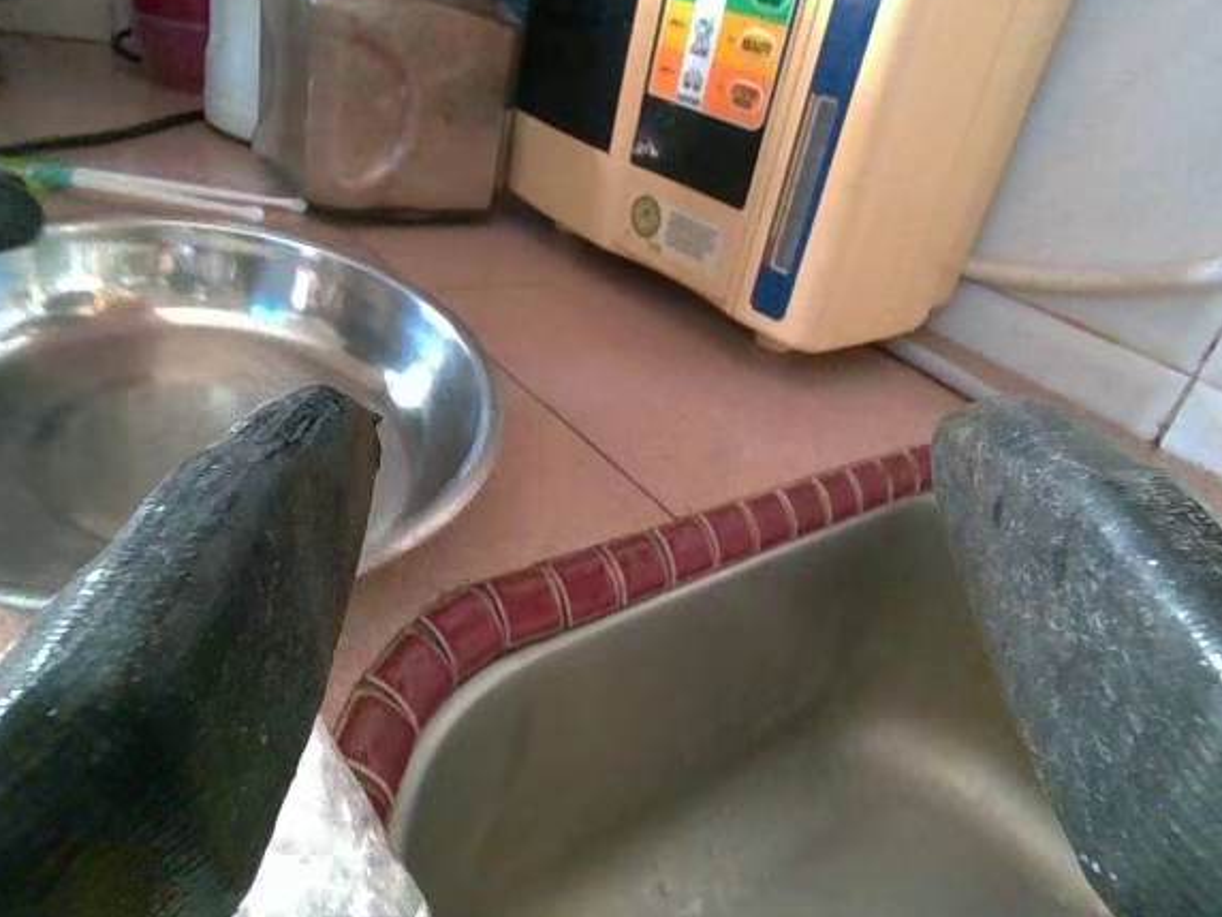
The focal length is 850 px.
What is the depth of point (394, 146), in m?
0.42
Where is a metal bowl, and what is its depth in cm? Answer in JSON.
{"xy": [90, 355], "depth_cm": 25.4}
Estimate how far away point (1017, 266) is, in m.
0.43
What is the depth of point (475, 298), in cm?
38.4
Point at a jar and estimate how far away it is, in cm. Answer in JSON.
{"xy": [385, 26], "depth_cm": 38.8}
